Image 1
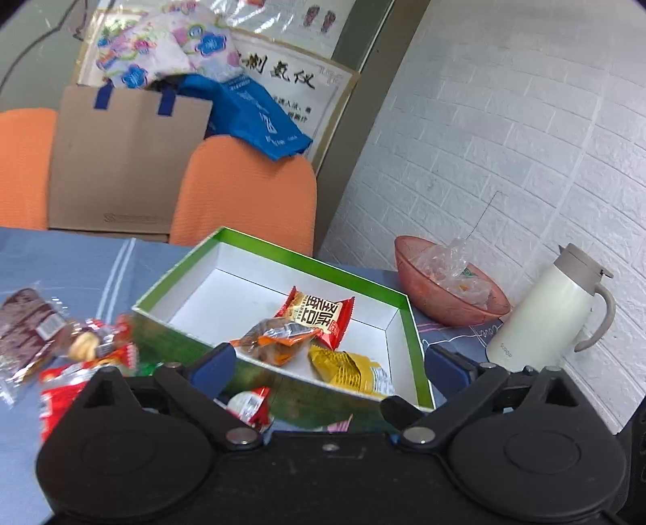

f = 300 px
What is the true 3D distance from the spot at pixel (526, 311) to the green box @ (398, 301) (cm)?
Approximately 22.5 cm.
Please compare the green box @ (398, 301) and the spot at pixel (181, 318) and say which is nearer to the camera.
The spot at pixel (181, 318) is closer.
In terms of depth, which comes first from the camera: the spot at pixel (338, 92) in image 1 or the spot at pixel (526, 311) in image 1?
Going with the spot at pixel (526, 311) in image 1.
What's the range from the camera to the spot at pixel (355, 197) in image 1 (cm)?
That's 106.5 cm.
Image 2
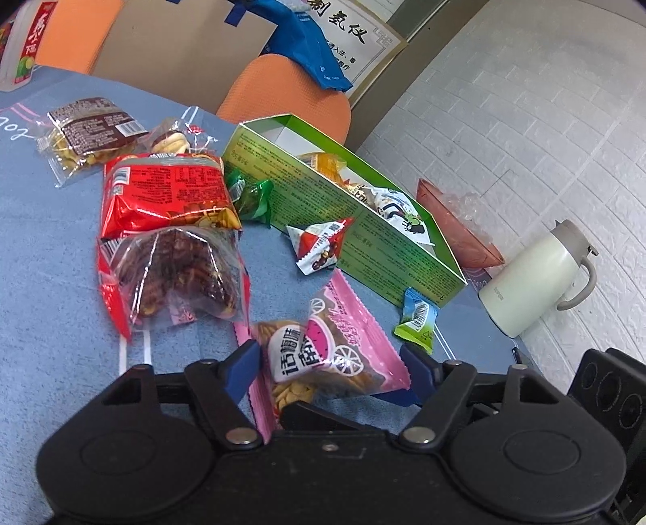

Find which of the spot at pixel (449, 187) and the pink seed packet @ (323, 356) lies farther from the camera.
The spot at pixel (449, 187) is the more distant one.
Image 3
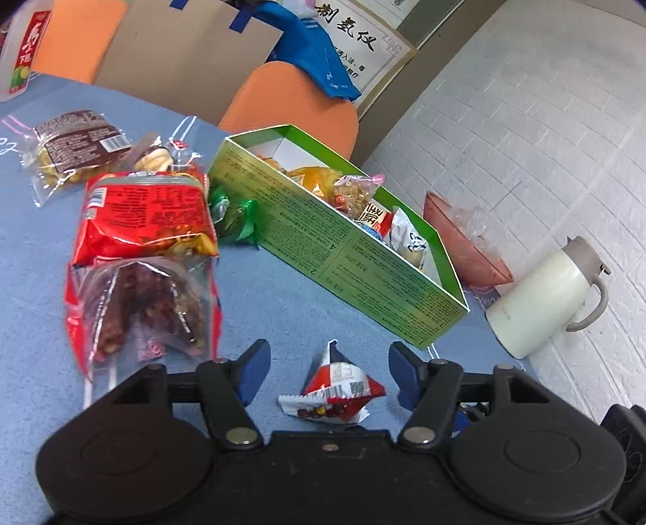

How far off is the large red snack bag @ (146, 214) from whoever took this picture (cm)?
Roughly 15.8 cm.
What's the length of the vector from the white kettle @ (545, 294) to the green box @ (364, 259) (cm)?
Around 39.0 cm, point to point.
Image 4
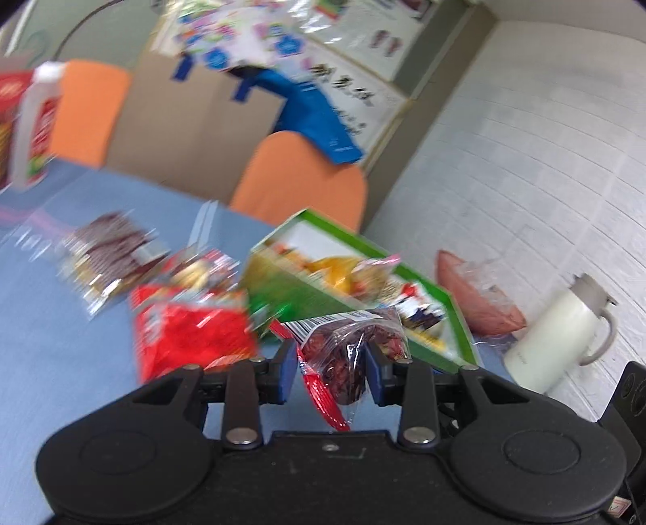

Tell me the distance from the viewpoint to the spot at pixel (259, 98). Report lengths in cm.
Depth: 66.8 cm.
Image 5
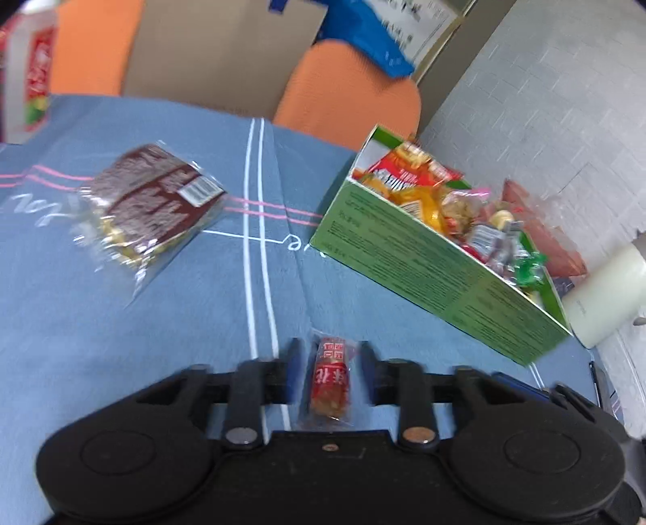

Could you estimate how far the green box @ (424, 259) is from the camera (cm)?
Approximately 22.5 cm.
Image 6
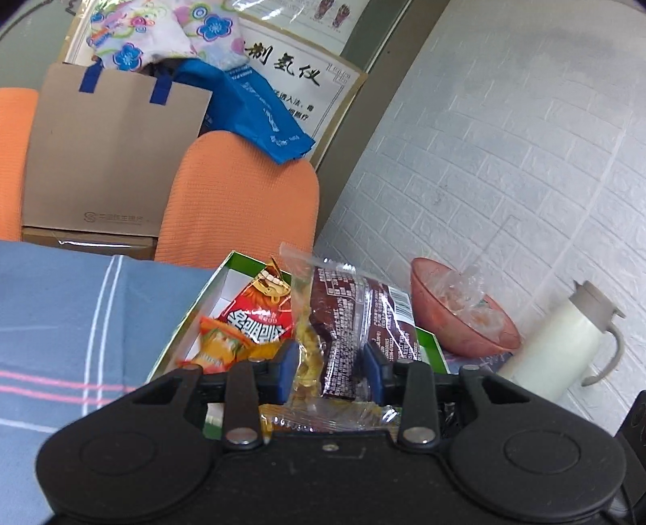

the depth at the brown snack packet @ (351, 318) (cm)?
Roughly 16.2 cm from the viewpoint.
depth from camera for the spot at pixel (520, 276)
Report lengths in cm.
54.8 cm, roughly.
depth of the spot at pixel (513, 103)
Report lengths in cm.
It's about 55.4 cm away.
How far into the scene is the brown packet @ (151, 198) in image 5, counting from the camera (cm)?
16.0 cm or so.
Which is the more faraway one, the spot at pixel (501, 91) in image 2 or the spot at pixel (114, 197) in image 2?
Probably the spot at pixel (501, 91) in image 2.
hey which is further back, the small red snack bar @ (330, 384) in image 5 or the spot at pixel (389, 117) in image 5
Farther: the spot at pixel (389, 117) in image 5
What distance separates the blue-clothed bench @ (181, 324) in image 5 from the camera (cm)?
15.0 cm from the camera.
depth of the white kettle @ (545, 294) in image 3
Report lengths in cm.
Close to 42.8 cm.
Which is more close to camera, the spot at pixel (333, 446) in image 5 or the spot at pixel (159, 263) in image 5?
It looks like the spot at pixel (333, 446) in image 5 is nearer.
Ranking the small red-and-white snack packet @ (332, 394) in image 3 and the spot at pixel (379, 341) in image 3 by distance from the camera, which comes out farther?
The spot at pixel (379, 341) in image 3 is farther.
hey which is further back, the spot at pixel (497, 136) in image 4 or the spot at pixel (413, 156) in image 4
I'd go with the spot at pixel (413, 156) in image 4.
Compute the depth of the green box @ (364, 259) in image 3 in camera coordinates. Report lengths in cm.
Roughly 25.2 cm.
